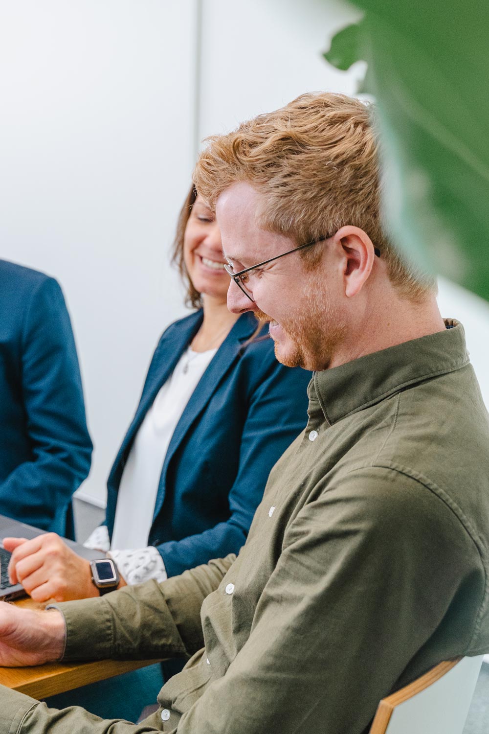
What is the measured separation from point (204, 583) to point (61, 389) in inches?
30.0

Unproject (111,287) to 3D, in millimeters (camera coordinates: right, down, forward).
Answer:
(-611, -363, 3383)

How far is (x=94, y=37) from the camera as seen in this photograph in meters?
3.22

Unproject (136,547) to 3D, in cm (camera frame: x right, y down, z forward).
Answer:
(-24, 40, 164)

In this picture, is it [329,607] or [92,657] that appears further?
[92,657]

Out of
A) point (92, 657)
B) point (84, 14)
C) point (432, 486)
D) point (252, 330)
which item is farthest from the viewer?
point (84, 14)

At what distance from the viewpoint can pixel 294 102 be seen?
0.88 meters

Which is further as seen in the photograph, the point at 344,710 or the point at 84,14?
the point at 84,14

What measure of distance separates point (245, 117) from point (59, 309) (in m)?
1.37

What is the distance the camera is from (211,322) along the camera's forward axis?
5.49 ft

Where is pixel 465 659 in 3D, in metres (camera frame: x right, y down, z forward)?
(0.21, 0.28, 0.70)

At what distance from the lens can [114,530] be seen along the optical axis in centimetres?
170

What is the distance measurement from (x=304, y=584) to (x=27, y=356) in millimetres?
1222

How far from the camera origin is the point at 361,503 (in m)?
0.65

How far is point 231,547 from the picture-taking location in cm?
136

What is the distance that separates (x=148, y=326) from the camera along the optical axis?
10.7ft

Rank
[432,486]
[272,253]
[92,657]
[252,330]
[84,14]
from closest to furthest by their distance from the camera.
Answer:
[432,486] < [272,253] < [92,657] < [252,330] < [84,14]

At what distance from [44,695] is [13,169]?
10.5 feet

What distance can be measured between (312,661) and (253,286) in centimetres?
44

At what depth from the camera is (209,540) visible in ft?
4.44

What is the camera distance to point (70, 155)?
11.2ft

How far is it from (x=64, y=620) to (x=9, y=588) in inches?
5.6

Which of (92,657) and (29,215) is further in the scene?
(29,215)
